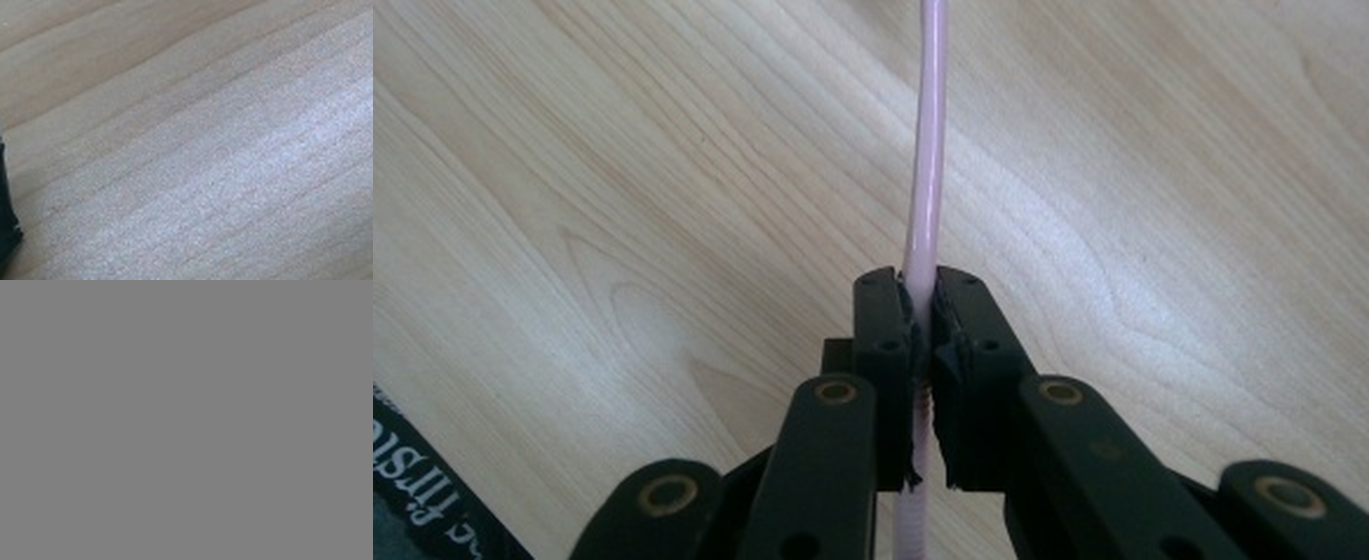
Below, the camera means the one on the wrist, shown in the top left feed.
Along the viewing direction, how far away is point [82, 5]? approx. 12 centimetres
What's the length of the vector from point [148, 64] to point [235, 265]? approx. 5 centimetres
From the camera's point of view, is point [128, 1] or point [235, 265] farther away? point [128, 1]
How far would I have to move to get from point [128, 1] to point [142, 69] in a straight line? approx. 2 centimetres
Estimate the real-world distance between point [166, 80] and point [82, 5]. approx. 3 centimetres
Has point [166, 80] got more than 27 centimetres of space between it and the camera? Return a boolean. false
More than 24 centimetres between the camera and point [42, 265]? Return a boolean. false
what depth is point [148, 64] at approx. 11 centimetres
